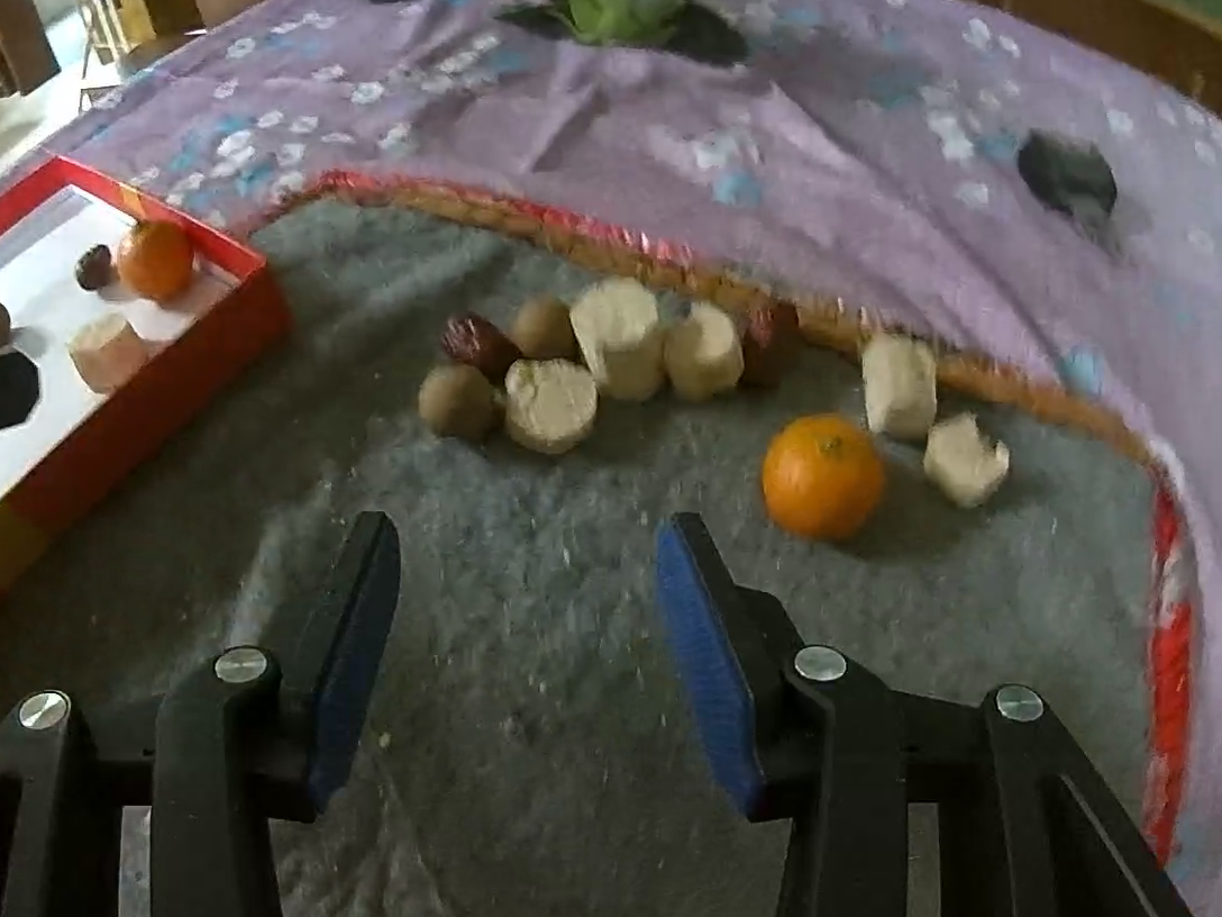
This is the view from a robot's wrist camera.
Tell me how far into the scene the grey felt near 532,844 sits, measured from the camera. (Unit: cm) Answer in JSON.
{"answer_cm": 13.0}
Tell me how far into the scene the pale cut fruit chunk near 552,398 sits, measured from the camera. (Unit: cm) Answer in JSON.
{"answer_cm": 20.1}
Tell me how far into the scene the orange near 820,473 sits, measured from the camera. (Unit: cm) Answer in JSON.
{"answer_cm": 16.2}
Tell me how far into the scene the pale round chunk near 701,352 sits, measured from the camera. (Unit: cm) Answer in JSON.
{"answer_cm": 19.9}
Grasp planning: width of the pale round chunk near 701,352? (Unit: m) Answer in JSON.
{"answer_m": 0.023}
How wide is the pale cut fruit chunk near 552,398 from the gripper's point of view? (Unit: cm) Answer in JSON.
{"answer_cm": 2.6}
